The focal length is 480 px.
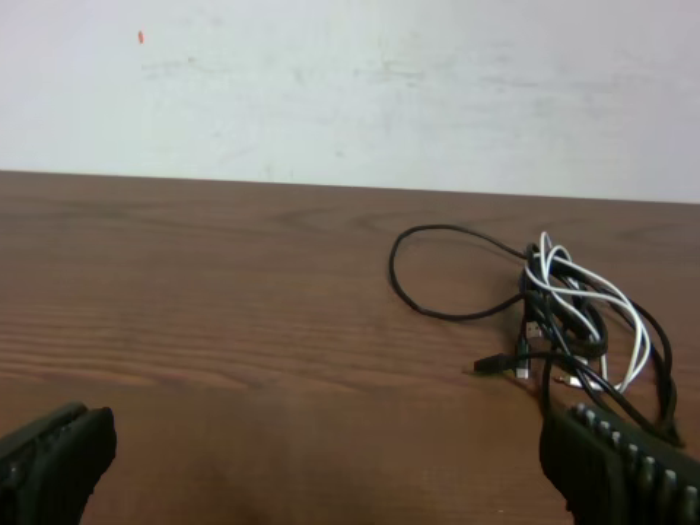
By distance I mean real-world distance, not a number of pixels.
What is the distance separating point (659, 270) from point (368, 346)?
1.110 feet

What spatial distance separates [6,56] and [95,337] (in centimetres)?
39.7

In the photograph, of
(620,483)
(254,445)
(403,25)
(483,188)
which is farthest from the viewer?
(483,188)

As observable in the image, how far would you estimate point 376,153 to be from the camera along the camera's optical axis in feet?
1.970

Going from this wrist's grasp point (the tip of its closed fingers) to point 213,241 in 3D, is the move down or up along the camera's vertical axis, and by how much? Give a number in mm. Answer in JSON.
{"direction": "up", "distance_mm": 55}

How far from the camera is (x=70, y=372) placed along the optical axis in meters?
0.314

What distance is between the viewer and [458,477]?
275 mm

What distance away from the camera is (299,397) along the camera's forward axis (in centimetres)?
31.5

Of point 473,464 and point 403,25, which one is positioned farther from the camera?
point 403,25

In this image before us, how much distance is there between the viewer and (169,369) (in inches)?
12.78

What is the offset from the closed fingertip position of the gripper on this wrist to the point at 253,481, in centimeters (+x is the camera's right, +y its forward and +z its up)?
(-5.0, 16.6, -8.9)

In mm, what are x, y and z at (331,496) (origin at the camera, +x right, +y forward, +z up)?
(-10, 258, -128)

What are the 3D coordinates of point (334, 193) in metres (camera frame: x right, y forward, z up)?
(-0.020, 0.602, 0.088)

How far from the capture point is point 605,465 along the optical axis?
7.8cm

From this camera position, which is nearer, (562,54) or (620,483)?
(620,483)

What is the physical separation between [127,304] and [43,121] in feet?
1.098

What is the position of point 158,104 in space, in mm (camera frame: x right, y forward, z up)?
(-230, 557, 189)

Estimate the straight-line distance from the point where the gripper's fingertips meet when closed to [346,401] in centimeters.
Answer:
22.8

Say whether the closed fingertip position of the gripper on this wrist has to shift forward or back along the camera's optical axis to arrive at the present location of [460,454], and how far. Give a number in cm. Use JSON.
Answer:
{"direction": "forward", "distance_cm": 19.3}

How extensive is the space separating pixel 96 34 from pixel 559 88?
0.536 meters

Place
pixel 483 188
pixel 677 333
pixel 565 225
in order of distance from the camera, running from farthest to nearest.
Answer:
pixel 483 188 → pixel 565 225 → pixel 677 333

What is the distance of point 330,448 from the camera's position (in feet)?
0.931

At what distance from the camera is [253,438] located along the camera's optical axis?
0.285m

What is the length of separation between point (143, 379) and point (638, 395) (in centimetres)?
34.6

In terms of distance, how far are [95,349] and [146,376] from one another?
0.051 metres

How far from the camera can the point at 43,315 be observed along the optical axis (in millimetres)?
361

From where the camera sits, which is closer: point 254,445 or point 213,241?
point 254,445
